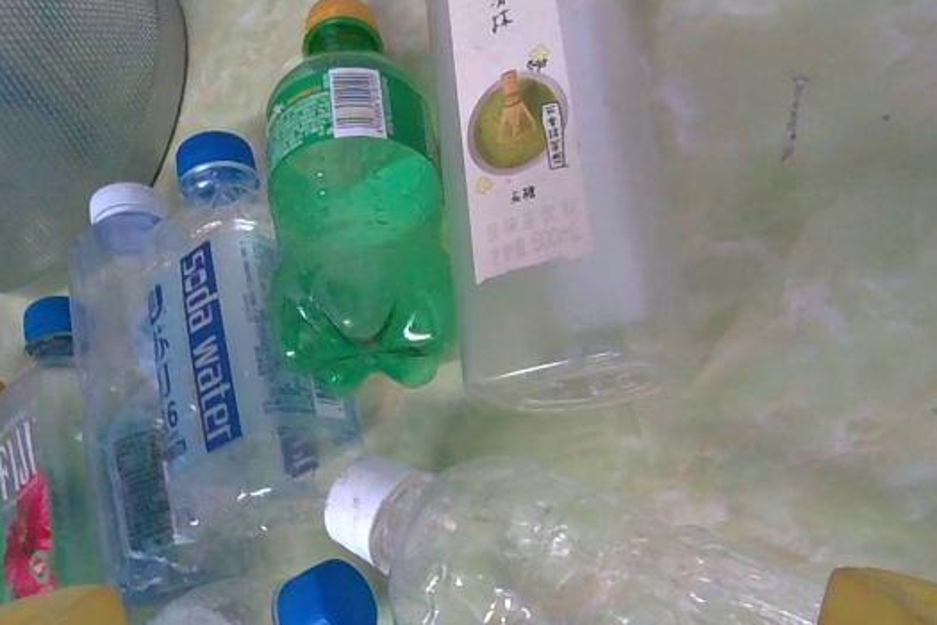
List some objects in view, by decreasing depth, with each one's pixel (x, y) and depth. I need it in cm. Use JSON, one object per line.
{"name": "clear bottle blue cap", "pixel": [45, 316], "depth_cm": 32.0}
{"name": "clear bottle blue cap", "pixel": [202, 149], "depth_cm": 28.1}
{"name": "clear plastic bottle", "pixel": [150, 559], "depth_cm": 24.1}
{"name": "soda water bottle", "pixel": [240, 425], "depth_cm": 21.9}

